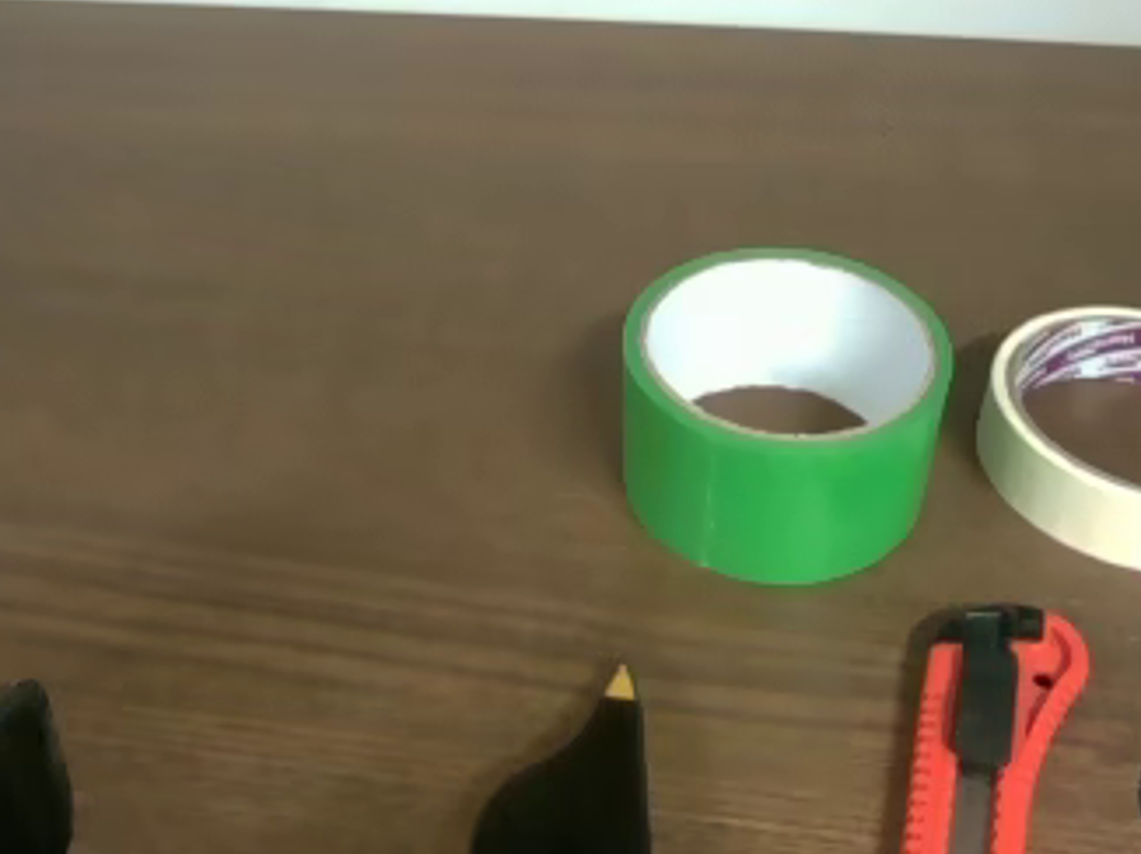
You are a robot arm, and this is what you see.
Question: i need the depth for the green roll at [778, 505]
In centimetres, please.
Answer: ~29.0 cm

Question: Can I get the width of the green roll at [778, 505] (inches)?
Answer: ~3.2 in

